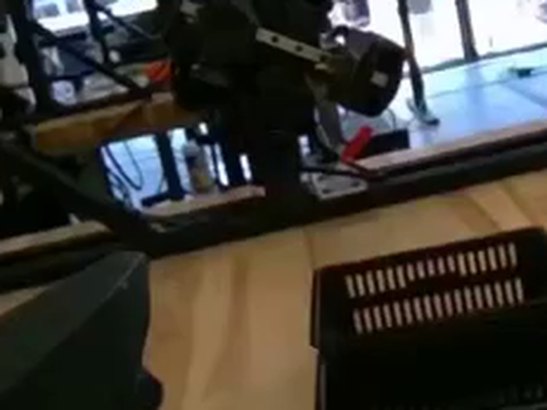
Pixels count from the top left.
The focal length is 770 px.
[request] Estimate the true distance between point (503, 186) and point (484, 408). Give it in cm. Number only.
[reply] 33.9
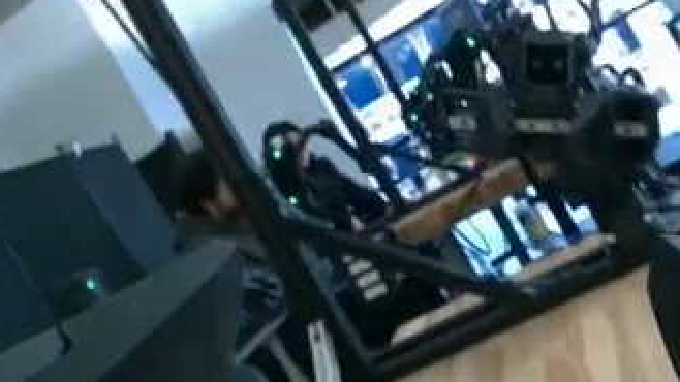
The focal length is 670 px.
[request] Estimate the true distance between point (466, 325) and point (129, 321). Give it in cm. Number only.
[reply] 70.8
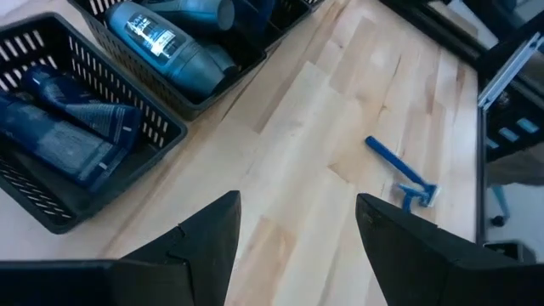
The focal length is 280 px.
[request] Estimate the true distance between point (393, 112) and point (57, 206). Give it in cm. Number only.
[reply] 42.2
